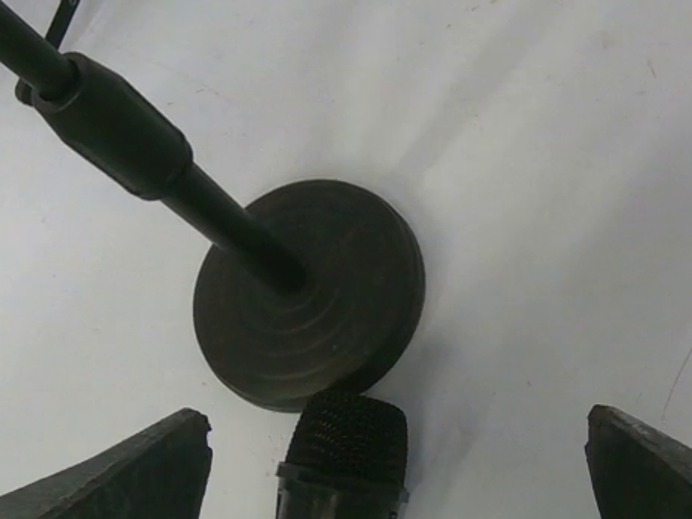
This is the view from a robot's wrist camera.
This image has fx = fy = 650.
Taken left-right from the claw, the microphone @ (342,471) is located 19 mm to the left.
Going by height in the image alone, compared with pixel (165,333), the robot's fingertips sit lower.
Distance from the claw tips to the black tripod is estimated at 148 mm.
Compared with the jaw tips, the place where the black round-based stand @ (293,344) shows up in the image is higher.
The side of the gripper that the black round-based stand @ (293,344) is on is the left.
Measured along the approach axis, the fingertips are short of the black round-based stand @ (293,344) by 97 mm.
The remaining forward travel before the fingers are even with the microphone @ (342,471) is 28 mm.
